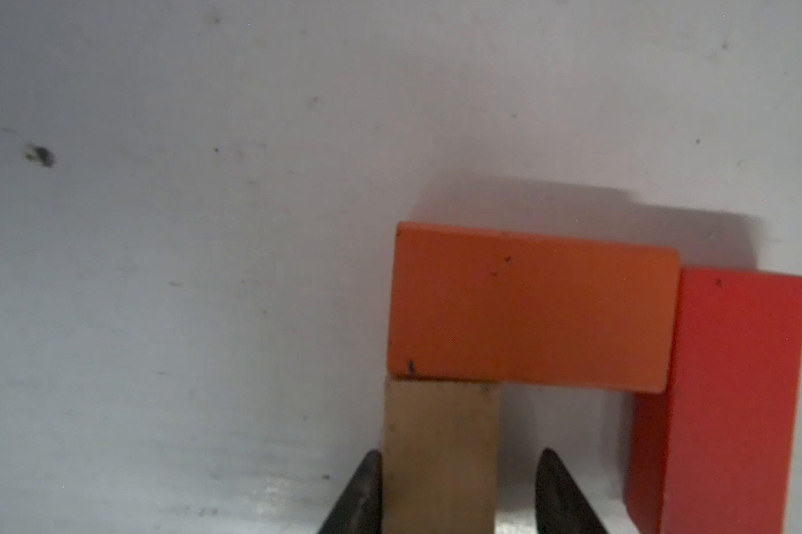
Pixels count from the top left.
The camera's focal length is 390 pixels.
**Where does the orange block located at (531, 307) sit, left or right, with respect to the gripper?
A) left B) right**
B)

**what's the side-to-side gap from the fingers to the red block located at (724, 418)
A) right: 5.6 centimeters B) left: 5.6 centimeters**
A)

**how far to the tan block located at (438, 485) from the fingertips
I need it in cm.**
1.6 centimeters.

